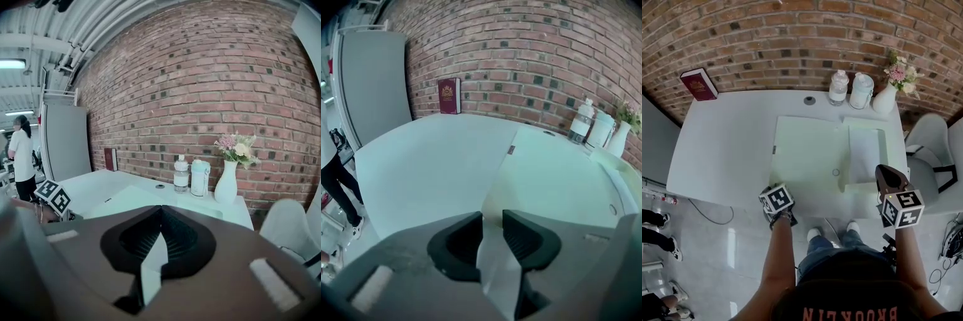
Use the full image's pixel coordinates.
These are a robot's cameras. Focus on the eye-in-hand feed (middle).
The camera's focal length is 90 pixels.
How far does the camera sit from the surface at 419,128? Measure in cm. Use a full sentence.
The distance between the lens and the surface at 419,128 is 39.3 centimeters.
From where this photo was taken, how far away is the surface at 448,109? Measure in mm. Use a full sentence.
The surface at 448,109 is at a depth of 568 millimeters.
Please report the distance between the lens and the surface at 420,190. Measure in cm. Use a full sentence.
The range from the camera to the surface at 420,190 is 15.5 centimeters.
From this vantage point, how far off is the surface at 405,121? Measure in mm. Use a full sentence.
The distance between the lens and the surface at 405,121 is 718 millimeters.
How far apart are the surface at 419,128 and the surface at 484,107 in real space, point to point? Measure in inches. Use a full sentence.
The surface at 484,107 lies at a distance from the surface at 419,128 of about 14.5 inches.
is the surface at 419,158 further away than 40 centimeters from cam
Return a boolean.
False
